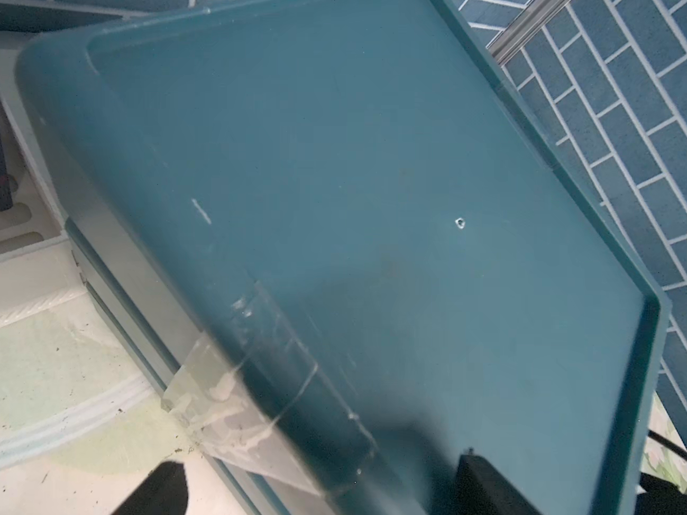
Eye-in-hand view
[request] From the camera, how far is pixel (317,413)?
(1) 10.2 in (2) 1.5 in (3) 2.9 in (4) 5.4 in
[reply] (3)
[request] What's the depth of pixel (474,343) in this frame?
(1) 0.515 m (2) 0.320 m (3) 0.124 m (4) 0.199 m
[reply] (3)
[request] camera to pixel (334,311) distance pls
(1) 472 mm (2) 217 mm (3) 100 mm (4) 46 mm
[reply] (3)
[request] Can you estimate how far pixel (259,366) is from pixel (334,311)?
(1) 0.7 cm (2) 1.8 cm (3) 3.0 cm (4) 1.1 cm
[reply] (3)
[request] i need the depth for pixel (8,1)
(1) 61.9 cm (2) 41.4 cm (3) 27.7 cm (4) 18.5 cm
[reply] (3)
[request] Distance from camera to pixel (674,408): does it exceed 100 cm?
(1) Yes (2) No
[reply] (2)
